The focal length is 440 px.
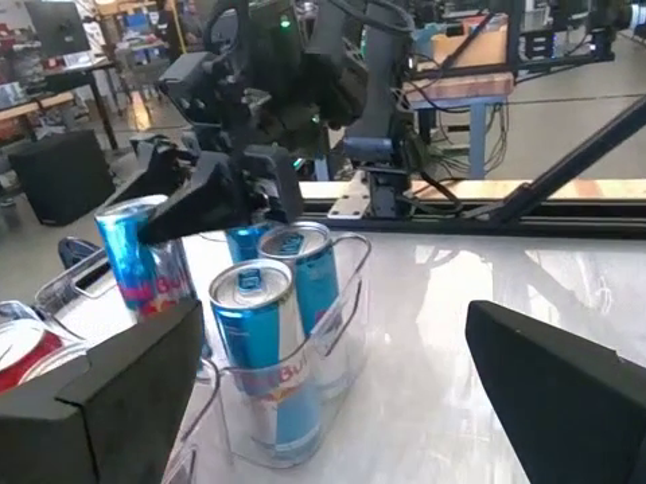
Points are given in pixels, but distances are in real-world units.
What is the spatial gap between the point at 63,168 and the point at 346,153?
3.445m

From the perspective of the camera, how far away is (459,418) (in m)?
0.323

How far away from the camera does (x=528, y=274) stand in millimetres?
492

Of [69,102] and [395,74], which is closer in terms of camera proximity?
[395,74]

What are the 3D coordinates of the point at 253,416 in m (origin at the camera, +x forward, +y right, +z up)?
(0.288, -0.047, -0.117)

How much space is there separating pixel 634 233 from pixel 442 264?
23.4cm

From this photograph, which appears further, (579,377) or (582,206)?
(582,206)

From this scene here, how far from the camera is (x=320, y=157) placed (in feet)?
1.418

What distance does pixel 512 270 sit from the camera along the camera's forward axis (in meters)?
0.502

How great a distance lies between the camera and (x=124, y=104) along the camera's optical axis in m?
4.540

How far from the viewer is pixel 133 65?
4.518 m

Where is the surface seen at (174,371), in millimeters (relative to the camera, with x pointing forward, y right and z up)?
(87, -30, -26)

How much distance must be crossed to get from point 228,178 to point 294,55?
132 mm

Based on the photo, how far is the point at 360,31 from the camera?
440 mm

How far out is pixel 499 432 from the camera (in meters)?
0.310

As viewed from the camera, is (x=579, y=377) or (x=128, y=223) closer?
(x=579, y=377)

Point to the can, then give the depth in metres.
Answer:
(144, 262), 0.296 metres

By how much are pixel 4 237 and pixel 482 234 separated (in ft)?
12.398
